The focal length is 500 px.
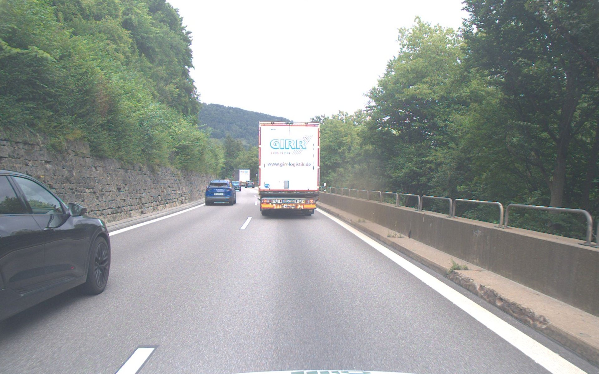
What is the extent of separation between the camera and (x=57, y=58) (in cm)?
1336

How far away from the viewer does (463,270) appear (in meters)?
8.31

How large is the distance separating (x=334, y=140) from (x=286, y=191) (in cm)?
4585

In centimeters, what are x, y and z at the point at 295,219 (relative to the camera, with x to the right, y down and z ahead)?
(-36, 144, 2117)

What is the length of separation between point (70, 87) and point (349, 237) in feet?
30.9

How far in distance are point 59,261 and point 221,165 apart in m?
74.7

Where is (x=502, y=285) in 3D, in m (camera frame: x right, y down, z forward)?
(2.76, 1.36, 7.02)

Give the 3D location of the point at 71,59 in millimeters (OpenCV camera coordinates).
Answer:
(-7670, -3898, 16572)

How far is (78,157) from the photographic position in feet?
52.0

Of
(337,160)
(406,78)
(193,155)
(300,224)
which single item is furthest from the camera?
(337,160)

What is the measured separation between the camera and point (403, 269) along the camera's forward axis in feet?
30.0

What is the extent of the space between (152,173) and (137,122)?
9.20 ft

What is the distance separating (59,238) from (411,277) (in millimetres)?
5335

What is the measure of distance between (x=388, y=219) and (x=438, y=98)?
47.5ft

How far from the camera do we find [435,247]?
37.9ft

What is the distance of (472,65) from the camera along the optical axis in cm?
1929

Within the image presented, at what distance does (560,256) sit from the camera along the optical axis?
21.1ft

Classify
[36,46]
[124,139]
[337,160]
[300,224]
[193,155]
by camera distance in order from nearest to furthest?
[36,46]
[300,224]
[124,139]
[193,155]
[337,160]

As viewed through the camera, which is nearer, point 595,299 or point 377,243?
point 595,299

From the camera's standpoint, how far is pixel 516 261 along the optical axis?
7.65m

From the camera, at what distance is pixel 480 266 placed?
8910mm

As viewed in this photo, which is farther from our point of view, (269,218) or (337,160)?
(337,160)

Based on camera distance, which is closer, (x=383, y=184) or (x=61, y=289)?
(x=61, y=289)
